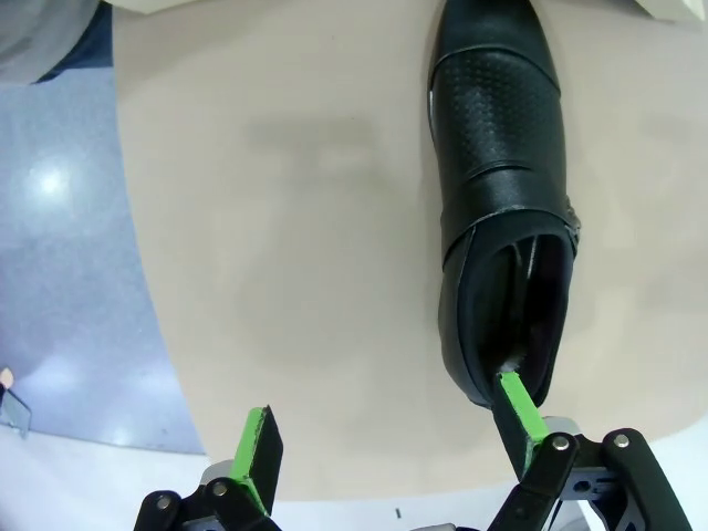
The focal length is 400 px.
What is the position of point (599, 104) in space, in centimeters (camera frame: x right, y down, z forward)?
(17.2, -13.3, 23.5)

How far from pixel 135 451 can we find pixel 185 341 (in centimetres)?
164.0

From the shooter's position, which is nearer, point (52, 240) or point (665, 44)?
point (665, 44)

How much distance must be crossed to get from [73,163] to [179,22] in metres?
1.217

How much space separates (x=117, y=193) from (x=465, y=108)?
1257 millimetres

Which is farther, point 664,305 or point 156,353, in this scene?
point 156,353

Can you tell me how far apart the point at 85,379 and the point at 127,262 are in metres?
0.641

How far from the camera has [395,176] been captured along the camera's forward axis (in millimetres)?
256

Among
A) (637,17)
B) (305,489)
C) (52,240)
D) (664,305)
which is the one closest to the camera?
(637,17)

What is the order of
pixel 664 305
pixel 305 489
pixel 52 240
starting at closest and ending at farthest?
pixel 664 305
pixel 305 489
pixel 52 240

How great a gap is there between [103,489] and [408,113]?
89.64 inches

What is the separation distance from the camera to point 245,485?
0.306ft

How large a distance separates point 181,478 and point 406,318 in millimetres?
1721

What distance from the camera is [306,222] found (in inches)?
10.50

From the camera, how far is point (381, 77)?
0.231m

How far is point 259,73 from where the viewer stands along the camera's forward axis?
0.748 ft

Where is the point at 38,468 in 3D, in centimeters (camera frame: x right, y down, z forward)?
(-188.2, 105.5, 159.0)

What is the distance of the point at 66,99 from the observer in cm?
96.6

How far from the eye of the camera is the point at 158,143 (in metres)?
0.243

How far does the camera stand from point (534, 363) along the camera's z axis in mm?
218

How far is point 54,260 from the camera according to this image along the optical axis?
46.38 inches

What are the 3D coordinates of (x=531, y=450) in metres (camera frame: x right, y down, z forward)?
(0.046, 0.045, 0.096)

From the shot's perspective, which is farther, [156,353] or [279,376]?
[156,353]
